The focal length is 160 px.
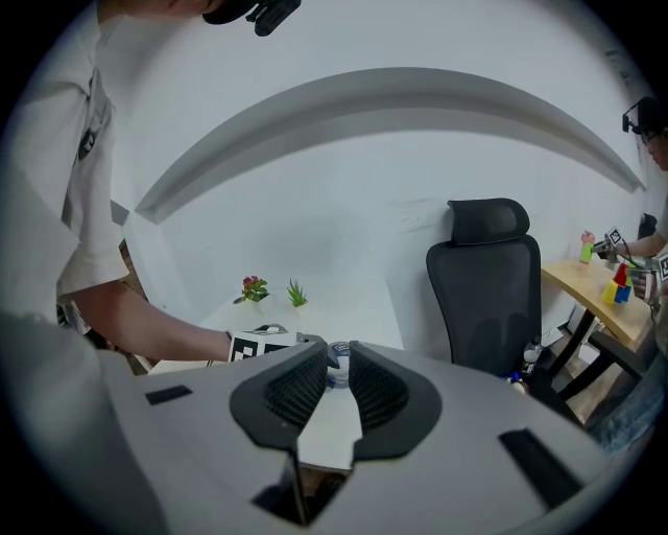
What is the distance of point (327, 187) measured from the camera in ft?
1.780

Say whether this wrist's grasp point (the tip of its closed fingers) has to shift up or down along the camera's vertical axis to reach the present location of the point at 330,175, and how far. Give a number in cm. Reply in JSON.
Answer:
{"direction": "up", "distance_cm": 38.2}

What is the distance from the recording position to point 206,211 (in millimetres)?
647

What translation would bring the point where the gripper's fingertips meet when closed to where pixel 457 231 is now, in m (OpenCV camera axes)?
(0.377, -0.159, 0.303)

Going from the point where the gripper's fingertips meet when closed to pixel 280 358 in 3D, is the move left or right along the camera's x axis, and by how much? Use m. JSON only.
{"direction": "left", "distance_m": 0.022}

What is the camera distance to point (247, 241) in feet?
2.224

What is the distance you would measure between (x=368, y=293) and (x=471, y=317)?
0.361 metres

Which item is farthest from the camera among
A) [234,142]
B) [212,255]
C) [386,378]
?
[212,255]

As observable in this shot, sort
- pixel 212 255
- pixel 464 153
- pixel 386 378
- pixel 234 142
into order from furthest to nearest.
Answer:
1. pixel 212 255
2. pixel 234 142
3. pixel 464 153
4. pixel 386 378

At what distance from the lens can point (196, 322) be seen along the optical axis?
1046 millimetres

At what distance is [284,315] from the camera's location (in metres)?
0.550

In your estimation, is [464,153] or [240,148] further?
[240,148]

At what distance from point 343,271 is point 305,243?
0.198 metres

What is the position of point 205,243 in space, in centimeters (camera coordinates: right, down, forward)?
(-73.3, -12.3, 72.5)

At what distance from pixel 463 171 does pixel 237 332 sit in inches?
30.82

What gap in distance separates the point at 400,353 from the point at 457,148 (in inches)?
27.62

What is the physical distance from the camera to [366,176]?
1.667ft

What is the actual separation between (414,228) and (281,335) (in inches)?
22.35

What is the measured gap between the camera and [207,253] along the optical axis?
2.451ft

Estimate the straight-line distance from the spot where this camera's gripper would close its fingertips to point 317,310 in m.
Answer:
0.450

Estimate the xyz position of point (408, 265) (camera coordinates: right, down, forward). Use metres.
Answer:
(0.294, -0.001, 0.614)

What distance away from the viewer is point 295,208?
0.589 metres

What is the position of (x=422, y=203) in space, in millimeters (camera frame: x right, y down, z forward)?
(311, -229, 513)

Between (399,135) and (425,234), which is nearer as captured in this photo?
(399,135)

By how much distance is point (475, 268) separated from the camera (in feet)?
1.357

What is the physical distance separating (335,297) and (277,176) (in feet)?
1.726

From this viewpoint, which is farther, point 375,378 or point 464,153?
point 464,153
